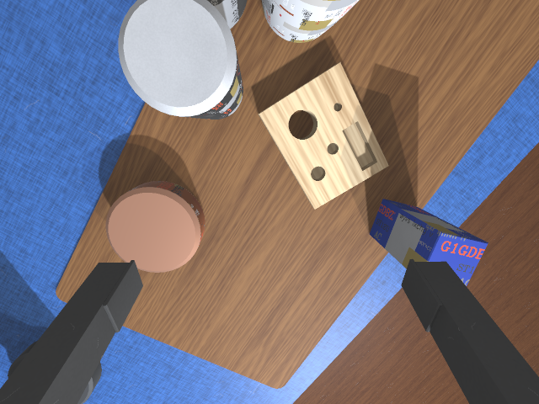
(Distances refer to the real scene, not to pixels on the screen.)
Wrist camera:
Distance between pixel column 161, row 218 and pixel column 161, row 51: 15.6 cm
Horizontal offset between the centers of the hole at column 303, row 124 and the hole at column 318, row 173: 4.8 cm
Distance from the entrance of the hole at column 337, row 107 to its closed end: 1.1 cm
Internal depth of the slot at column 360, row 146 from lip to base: 0.9 cm
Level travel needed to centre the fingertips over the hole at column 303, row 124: 6.4 cm
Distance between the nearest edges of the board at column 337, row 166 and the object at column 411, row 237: 3.5 cm
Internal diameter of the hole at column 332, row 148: 1.1 cm
